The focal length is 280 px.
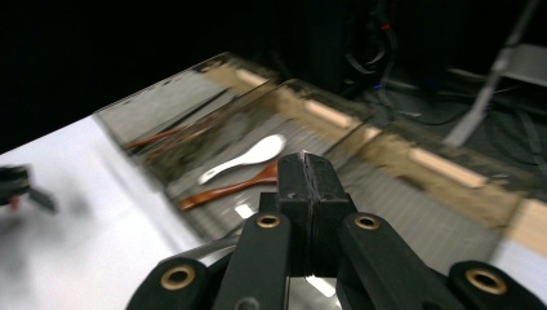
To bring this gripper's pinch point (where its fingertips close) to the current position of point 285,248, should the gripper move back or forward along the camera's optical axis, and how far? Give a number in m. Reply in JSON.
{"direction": "back", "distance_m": 0.052}

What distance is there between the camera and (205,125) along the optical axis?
15.86 inches

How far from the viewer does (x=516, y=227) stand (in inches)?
13.13

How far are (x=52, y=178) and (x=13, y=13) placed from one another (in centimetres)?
52.0

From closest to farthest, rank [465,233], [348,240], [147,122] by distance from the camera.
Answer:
[348,240]
[465,233]
[147,122]

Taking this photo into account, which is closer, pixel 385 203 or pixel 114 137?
pixel 385 203

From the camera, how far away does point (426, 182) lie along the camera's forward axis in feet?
1.182

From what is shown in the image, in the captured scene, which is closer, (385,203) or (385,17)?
(385,203)

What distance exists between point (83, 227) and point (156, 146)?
149 mm

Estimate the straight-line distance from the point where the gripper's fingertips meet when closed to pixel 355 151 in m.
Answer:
0.263

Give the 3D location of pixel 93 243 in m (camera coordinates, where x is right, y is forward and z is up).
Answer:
(-0.228, 0.353, -0.112)

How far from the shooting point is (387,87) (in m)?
1.739

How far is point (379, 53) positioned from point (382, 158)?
1.449m

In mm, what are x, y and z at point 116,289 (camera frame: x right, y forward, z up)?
(-173, 307, -149)

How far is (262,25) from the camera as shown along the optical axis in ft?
4.778

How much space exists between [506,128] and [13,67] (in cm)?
194.4

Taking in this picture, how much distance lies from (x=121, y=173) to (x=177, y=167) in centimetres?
10.7

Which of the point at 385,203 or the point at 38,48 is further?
the point at 38,48

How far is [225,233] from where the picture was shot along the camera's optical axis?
0.344 m

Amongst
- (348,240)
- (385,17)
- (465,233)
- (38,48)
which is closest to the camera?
(348,240)

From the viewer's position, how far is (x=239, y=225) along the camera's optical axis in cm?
33.4

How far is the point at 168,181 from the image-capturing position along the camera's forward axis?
410 mm

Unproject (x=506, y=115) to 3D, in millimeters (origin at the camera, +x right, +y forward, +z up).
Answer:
(1212, 1447, 205)

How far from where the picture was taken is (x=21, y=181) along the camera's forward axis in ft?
1.128

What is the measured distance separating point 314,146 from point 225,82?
0.853ft

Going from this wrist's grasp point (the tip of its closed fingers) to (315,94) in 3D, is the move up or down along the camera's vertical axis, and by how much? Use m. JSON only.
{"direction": "up", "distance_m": 0.099}

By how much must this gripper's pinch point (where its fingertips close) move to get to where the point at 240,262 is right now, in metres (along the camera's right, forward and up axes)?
(-0.015, -0.057, -0.015)
